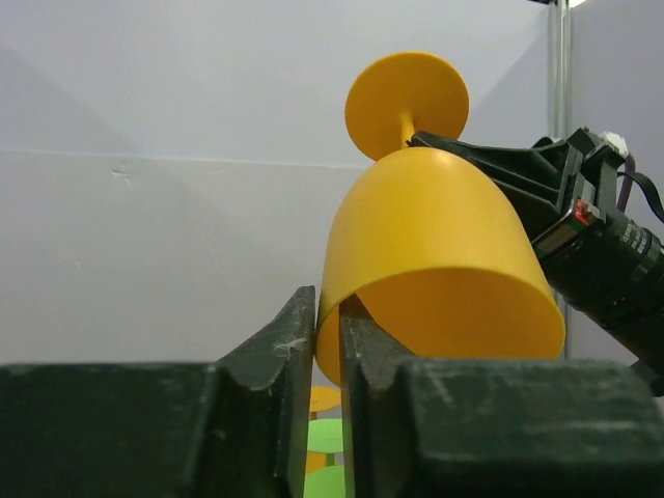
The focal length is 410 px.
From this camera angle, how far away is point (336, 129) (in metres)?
0.68

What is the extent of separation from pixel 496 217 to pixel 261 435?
0.10 metres

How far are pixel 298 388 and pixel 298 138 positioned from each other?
61.1cm

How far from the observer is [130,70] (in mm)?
564

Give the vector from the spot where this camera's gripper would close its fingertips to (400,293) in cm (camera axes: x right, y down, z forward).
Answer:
(3.1, 0.1, 2.4)

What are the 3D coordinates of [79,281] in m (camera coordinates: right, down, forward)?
(-0.345, 0.042, 0.549)

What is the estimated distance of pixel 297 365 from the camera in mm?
85

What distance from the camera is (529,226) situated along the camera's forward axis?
200 mm

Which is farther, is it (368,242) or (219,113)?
(219,113)

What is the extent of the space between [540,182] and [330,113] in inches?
20.00

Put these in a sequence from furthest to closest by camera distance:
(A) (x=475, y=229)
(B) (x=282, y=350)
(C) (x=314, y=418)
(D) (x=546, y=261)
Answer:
(C) (x=314, y=418) → (D) (x=546, y=261) → (A) (x=475, y=229) → (B) (x=282, y=350)

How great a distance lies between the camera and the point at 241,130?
2.051ft

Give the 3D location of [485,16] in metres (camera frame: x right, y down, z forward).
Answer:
(0.299, -0.460, 0.787)

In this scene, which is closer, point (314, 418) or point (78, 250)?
point (314, 418)

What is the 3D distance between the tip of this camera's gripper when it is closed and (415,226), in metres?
0.05

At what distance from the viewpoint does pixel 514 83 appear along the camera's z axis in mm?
819

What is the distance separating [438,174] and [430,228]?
0.03 meters

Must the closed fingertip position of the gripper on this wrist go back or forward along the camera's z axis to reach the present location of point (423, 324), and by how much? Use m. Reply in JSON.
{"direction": "forward", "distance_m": 0.019}

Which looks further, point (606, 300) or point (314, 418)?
point (314, 418)

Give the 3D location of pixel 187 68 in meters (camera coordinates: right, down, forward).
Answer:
(-0.213, -0.267, 0.592)

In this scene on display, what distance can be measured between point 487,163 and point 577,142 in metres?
0.08

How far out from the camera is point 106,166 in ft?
1.83

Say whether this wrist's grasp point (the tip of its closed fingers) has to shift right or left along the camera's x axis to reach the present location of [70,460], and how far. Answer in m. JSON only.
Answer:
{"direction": "left", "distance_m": 0.017}

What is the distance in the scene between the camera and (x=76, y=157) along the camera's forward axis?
543 millimetres

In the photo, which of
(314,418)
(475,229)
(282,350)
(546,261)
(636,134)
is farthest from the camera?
(636,134)

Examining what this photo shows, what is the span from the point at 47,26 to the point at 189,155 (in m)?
0.23

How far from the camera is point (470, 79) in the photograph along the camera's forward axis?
2.558 ft
